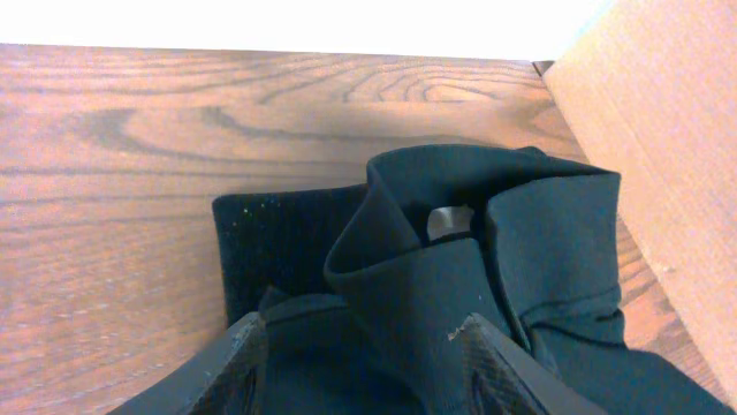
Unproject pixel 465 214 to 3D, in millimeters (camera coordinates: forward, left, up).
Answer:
(214, -57, -5)

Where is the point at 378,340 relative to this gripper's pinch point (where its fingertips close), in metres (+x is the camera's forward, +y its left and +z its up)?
(0.040, -0.005, -0.014)

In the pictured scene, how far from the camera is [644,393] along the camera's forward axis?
15.9 centimetres

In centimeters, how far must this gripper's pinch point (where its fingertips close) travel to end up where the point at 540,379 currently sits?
4.5

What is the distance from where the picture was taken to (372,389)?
141mm

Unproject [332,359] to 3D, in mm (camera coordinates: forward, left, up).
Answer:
(143, 13, -59)

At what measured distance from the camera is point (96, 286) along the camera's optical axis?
220 mm

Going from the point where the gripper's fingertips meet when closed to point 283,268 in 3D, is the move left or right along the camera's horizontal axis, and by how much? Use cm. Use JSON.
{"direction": "left", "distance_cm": 4.6}

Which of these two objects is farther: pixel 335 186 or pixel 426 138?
pixel 426 138

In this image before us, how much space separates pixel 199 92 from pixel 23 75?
114 mm

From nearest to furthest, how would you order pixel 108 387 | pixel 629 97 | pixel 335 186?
pixel 108 387, pixel 335 186, pixel 629 97

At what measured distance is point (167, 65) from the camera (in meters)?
0.302

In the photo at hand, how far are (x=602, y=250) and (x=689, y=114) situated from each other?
0.251 metres

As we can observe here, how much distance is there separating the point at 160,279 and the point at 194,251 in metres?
0.026

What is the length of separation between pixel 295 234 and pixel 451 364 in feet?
0.397

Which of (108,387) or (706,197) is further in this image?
(706,197)

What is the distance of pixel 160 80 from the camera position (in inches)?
11.57

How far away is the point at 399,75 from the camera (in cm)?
38.6

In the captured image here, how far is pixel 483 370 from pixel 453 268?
67 millimetres

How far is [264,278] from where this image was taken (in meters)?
0.212

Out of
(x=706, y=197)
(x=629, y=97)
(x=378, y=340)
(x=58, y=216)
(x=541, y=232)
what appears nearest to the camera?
(x=378, y=340)

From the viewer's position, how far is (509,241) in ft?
0.557

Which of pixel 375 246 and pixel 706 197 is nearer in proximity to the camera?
pixel 375 246

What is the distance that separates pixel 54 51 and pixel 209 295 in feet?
0.724

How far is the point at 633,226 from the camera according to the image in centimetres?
38.5

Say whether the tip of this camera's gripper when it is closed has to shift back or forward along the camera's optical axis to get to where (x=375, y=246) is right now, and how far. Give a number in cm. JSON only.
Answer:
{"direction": "forward", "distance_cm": 4.3}

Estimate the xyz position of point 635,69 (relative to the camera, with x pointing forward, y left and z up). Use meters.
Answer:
(0.370, -0.270, 0.136)
